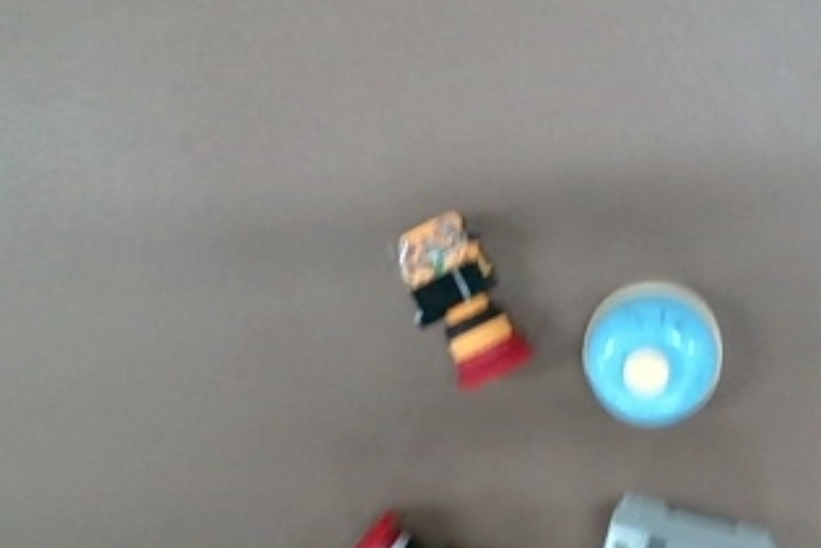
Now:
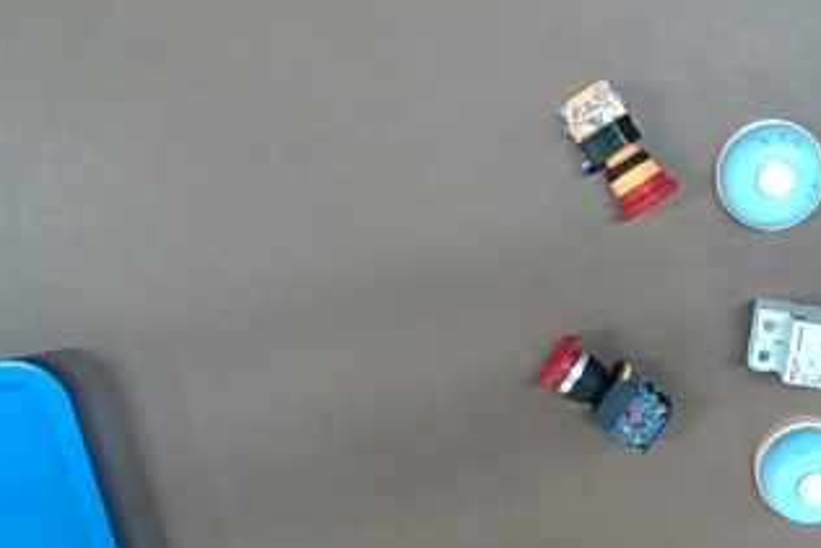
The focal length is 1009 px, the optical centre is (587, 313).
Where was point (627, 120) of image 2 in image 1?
[475, 268]
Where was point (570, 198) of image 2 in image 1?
[401, 350]
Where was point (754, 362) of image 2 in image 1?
out of view
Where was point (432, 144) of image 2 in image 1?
[246, 257]
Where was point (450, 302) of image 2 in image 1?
[255, 448]
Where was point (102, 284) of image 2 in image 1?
out of view
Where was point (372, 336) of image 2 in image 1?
[161, 475]
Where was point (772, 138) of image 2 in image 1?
[648, 316]
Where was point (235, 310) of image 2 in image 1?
[4, 422]
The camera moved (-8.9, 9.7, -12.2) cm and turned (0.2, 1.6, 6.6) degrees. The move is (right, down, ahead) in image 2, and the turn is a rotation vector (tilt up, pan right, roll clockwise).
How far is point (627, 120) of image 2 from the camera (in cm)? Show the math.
Match in image 1: (475, 268)
Lens distortion: small
With the camera's turn undone = (475, 268) rotated by (-0.2, -1.6, -6.6) degrees = (442, 286)
Disparity in x = 442 − 627 = -185 px
Pixels from centre = 442 − 587 = -145 px
Depth = (focal length × move right − pixels from centre × move ahead) / disparity = (1009 × (-8.9) − (-145) × (-12.2)) / (-185) = (-8980.1 − 1769) / (-185) = -10749.1 / (-185) = 58.1 cm
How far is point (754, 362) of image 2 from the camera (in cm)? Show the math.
Match in image 1: out of view, so can't triangulate
Depth by eye ≈ 58.0 cm
